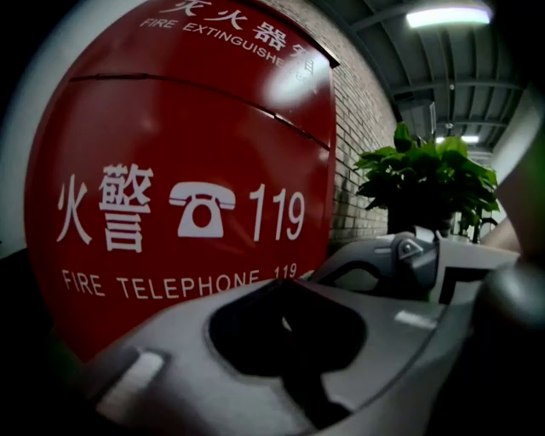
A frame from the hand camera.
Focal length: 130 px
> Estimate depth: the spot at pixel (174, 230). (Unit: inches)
3.0
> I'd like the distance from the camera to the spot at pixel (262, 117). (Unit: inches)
4.0
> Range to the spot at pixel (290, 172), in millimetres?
127
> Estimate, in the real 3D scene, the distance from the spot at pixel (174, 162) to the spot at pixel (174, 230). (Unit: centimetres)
4.7
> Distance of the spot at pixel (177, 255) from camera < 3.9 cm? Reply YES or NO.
NO
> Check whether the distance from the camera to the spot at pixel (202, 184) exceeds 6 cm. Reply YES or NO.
YES
